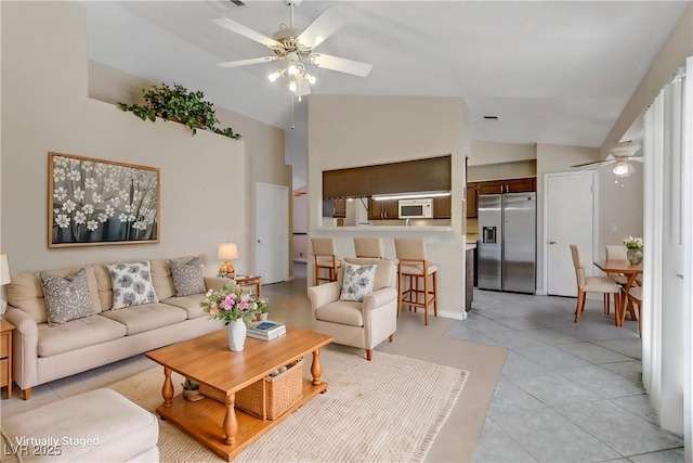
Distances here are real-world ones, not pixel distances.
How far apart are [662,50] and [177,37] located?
5280mm

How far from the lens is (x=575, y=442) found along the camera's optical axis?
75.9 inches

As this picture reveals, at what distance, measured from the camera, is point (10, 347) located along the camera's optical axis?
2.40 m

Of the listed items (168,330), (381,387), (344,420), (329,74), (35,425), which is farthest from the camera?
(329,74)

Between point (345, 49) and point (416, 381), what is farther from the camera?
point (345, 49)

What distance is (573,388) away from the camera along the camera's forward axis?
2.55 metres

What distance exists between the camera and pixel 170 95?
4250mm

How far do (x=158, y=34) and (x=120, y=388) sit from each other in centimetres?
425

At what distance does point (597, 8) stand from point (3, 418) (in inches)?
195

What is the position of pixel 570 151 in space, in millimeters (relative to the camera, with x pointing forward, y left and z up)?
(5621, -3887, 1393)

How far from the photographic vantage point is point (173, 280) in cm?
382

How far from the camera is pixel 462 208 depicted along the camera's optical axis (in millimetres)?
4461

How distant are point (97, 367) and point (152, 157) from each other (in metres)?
2.44

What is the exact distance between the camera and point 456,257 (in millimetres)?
4535

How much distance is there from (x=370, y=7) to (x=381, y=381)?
125 inches

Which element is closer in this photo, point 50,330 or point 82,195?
point 50,330

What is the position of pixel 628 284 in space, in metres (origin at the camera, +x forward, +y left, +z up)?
(3.79, -3.31, -0.62)

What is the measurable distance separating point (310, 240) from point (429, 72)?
118 inches

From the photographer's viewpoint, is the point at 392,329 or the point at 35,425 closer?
the point at 35,425

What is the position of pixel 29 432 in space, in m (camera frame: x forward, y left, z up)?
(1.30, 1.28, -0.81)

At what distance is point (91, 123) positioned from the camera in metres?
3.49

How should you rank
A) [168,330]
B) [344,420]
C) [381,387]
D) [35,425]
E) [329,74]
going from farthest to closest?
[329,74]
[168,330]
[381,387]
[344,420]
[35,425]

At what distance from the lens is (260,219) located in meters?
6.71
